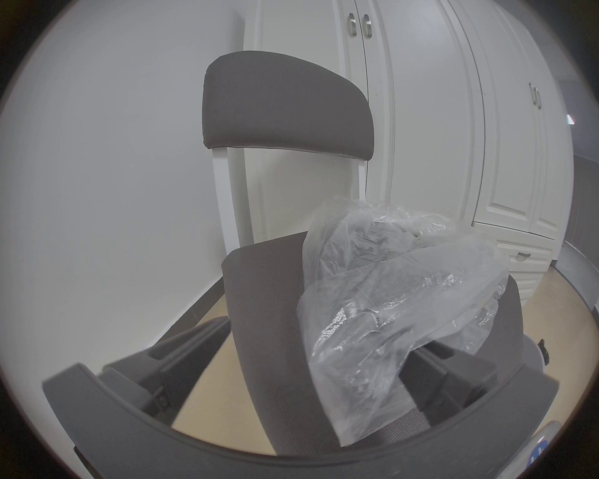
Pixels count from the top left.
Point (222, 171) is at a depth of 23.7 centimeters.
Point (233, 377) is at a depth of 39.5 centimeters.
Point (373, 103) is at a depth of 34.1 centimeters.
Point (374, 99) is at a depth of 33.5 centimeters.
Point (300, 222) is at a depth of 54.6 centimeters.
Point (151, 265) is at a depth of 39.5 centimeters.
